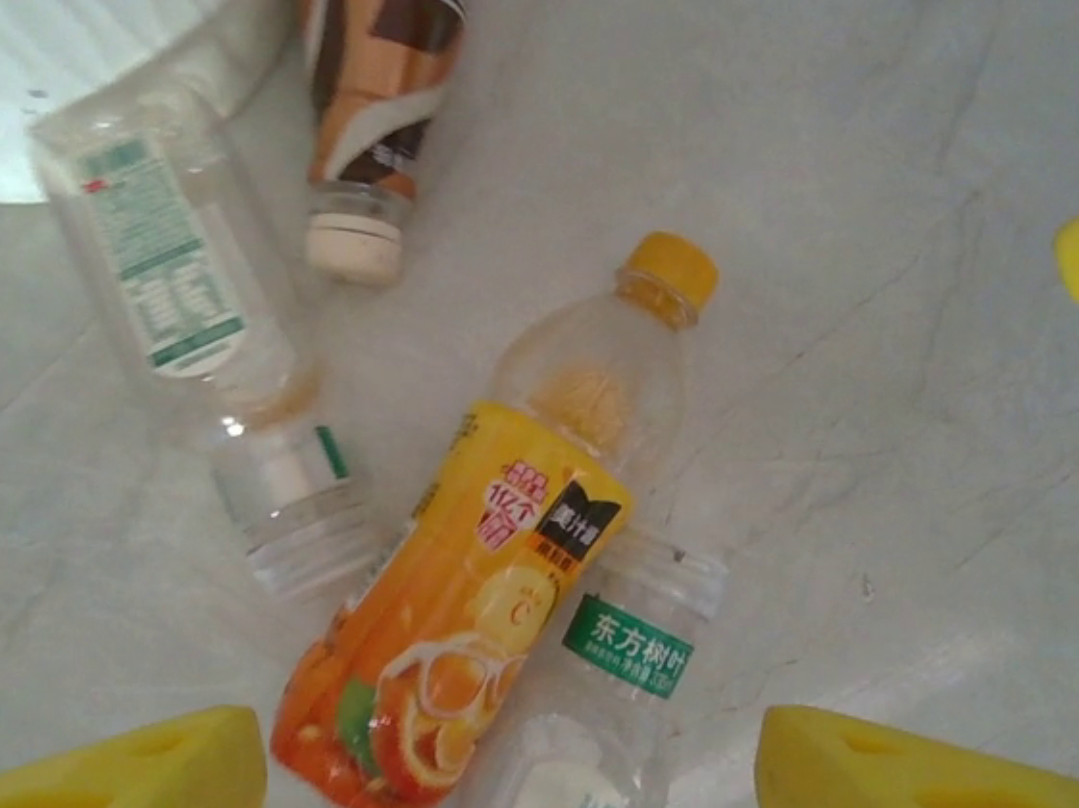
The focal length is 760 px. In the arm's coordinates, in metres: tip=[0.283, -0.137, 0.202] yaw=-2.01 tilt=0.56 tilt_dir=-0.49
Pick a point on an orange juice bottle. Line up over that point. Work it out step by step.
Orange juice bottle: at (499, 576)
Where the gripper would land: (493, 628)
Error right in the picture ≈ 0.002 m
Error up in the picture ≈ 0.015 m
Picture right, in the arm's axes = (cos(yaw), sin(yaw)) = (cos(-2.01), sin(-2.01)) = (-0.425, -0.905)
Picture up, in the arm's axes = (-sin(yaw), cos(yaw)) = (0.905, -0.425)
Move = error right · picture right + error up · picture up = 0.002 · (-0.425, -0.905) + 0.015 · (0.905, -0.425) = (0.013, -0.008) m
Target = tip + move = (0.283, -0.137) + (0.013, -0.008) = (0.296, -0.145) m
Length of the move = √(0.013² + (-0.008)²) = 0.015 m
Lined up to begin with (within 0.02 m)? 0.015 < 0.02, so yes
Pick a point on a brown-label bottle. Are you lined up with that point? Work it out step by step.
Brown-label bottle: at (372, 112)
Where the gripper would land: (493, 628)
Error right in the picture ≈ -0.039 m
Error up in the picture ≈ 0.165 m
Picture right, in the arm's axes = (cos(yaw), sin(yaw)) = (cos(-2.01), sin(-2.01)) = (-0.425, -0.905)
Picture up, in the arm's axes = (-sin(yaw), cos(yaw)) = (0.905, -0.425)
Move = error right · picture right + error up · picture up = -0.039 · (-0.425, -0.905) + 0.165 · (0.905, -0.425) = (0.166, -0.035) m
Target = tip + move = (0.283, -0.137) + (0.166, -0.035) = (0.449, -0.172) m
Length of the move = √(0.166² + (-0.035)²) = 0.170 m
Lined up (within 0.02 m)? 0.170 ≥ 0.02, so no
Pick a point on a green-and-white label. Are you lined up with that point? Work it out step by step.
Green-and-white label: at (191, 324)
Where the gripper would land: (493, 628)
Error right in the picture ≈ -0.089 m
Error up in the picture ≈ 0.090 m
Picture right, in the arm's axes = (cos(yaw), sin(yaw)) = (cos(-2.01), sin(-2.01)) = (-0.425, -0.905)
Picture up, in the arm's axes = (-sin(yaw), cos(yaw)) = (0.905, -0.425)
Move = error right · picture right + error up · picture up = -0.089 · (-0.425, -0.905) + 0.090 · (0.905, -0.425) = (0.119, 0.042) m
Target = tip + move = (0.283, -0.137) + (0.119, 0.042) = (0.402, -0.095) m
Length of the move = √(0.119² + 0.042²) = 0.126 m
Lined up (within 0.02 m)? 0.126 ≥ 0.02, so no
